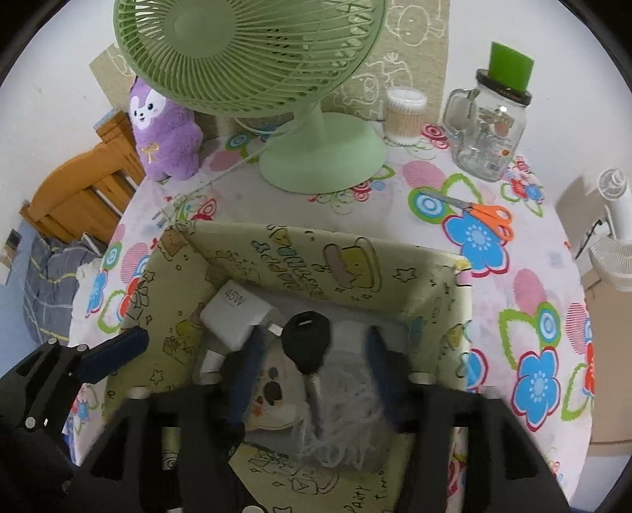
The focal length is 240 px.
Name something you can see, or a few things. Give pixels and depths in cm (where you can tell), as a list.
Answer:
- green fan (320, 154): 27.5 cm
- black key (306, 341)
- scissors (485, 214): 23.0 cm

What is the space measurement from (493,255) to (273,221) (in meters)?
0.244

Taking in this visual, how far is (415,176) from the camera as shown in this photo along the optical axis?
26.7 cm

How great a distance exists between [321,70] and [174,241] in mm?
158

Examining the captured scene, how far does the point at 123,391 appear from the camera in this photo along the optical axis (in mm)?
109

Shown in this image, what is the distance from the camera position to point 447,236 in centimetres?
22.5

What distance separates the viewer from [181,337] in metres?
0.167

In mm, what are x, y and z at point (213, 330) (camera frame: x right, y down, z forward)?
(-79, 47, 176)

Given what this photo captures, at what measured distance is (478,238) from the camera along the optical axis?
218mm

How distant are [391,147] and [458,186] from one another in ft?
0.359

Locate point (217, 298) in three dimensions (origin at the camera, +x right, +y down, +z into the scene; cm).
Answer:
(-8.0, 2.3, 18.9)

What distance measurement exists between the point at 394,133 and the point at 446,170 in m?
0.090

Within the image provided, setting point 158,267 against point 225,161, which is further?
point 225,161

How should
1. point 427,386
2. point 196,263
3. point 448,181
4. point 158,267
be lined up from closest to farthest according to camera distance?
point 427,386, point 158,267, point 196,263, point 448,181

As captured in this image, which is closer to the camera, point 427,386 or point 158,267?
point 427,386

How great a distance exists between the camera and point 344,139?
28.1 cm

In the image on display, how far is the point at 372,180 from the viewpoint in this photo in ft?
0.891

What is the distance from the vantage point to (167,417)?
2.41 inches
